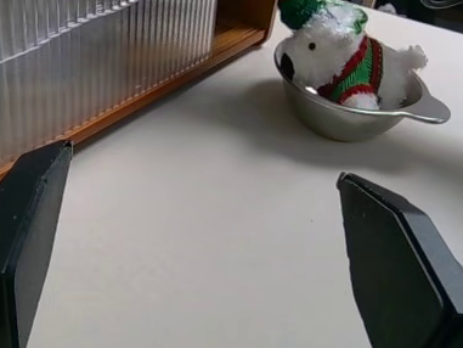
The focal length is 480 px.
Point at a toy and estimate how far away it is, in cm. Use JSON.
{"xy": [331, 56], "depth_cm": 35.6}
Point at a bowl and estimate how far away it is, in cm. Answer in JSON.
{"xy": [333, 122], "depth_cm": 35.1}
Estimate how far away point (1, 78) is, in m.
0.244
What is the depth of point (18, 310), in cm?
7.2
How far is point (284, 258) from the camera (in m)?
0.259
